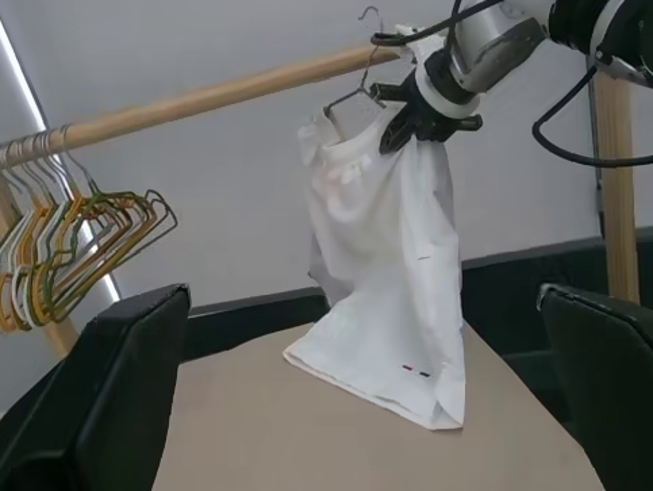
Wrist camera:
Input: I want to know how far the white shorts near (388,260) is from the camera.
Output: 0.611 meters.
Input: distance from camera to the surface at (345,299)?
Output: 0.668 meters.
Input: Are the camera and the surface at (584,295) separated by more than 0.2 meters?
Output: No.
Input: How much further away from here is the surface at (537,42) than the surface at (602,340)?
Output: 0.331 meters.
